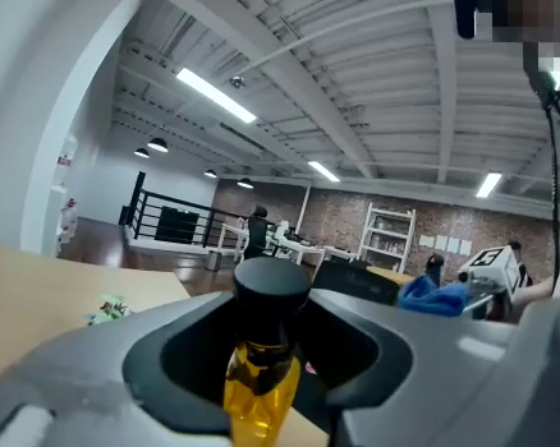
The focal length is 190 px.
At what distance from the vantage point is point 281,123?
3473 millimetres

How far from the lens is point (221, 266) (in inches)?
137.91

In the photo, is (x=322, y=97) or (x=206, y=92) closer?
(x=206, y=92)

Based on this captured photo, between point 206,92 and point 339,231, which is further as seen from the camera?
point 339,231

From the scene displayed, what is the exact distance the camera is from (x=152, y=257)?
270.6 cm

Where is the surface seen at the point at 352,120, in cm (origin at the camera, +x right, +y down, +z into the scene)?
(121.7, -163.9, 280.3)

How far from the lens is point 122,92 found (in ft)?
9.80

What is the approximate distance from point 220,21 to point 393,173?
4658mm

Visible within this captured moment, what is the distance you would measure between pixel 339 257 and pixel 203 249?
312.9 centimetres

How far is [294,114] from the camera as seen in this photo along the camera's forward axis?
3.05m

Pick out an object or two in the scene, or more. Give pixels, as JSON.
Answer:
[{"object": "bottle", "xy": [260, 399]}]

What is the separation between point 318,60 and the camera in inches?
67.59

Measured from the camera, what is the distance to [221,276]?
118.16 inches

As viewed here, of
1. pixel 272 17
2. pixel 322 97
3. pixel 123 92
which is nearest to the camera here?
pixel 272 17

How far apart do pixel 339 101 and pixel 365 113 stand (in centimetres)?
45.0

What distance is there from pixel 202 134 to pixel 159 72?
220.0cm

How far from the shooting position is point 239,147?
14.670ft

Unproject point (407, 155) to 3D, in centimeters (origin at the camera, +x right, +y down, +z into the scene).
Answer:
(255.3, -127.0, 335.6)
